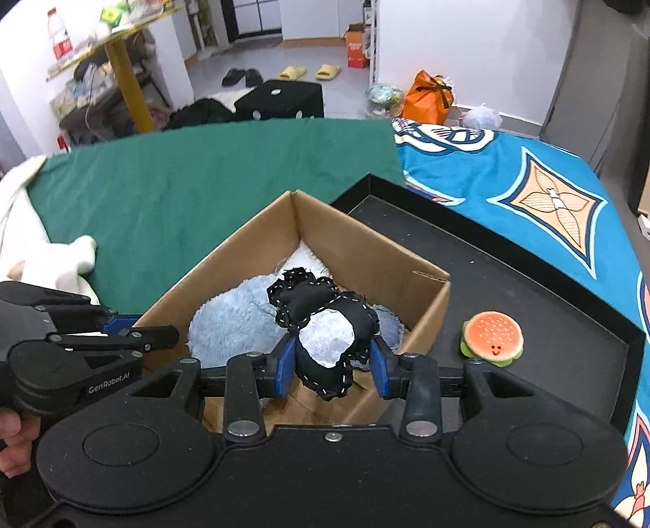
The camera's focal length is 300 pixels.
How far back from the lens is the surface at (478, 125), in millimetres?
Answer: 1080 mm
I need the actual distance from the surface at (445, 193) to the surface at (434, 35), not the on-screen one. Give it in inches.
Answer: 43.7 in
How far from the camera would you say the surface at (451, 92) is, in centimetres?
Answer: 104.6 cm
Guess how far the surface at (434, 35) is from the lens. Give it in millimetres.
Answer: 965 mm
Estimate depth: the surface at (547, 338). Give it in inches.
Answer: 9.9 in
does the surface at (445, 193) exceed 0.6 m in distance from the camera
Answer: No
